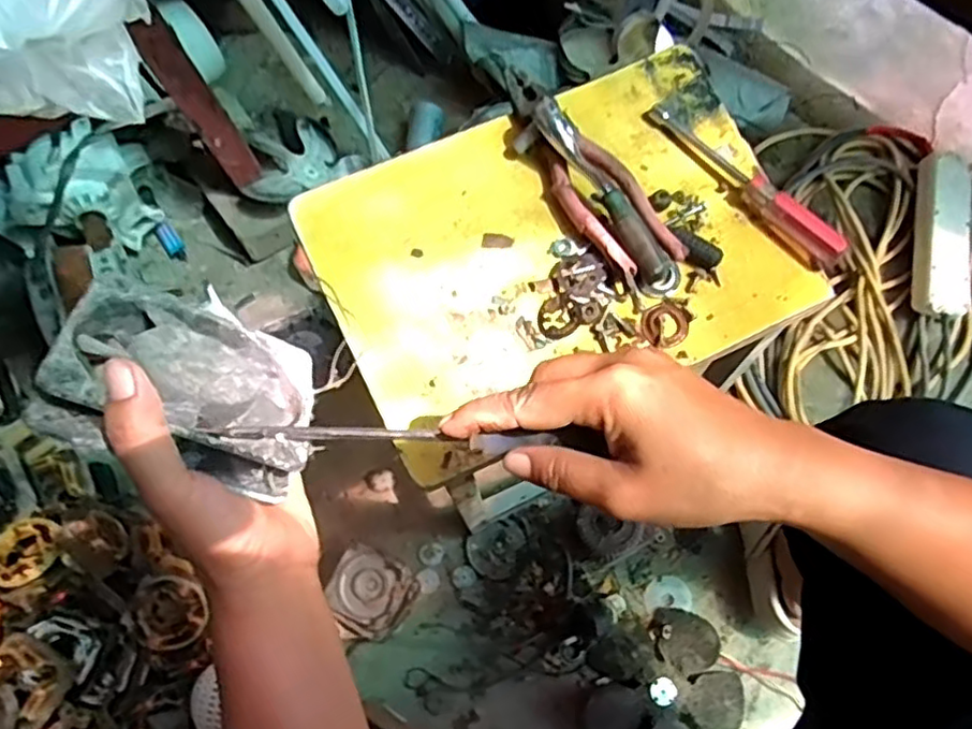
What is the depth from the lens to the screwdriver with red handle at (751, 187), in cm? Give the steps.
Edges: (647, 113), (842, 260)
True span across the line of sight ≈ 17.9 cm
Span in the image = sqrt((842 - 647)^2 + (260 - 113)^2) = 244 px
Focal length ≈ 700 px
Depth = focal length * true span / span in the image = 700 * 17.9 / 244 = 51.4 cm
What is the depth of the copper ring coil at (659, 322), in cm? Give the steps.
Edges: (639, 325), (689, 325)
True span across the line of sight ≈ 3.6 cm
Span in the image = 689 - 639 = 50 px
Depth = focal length * true span / span in the image = 700 * 3.6 / 50 = 50.4 cm
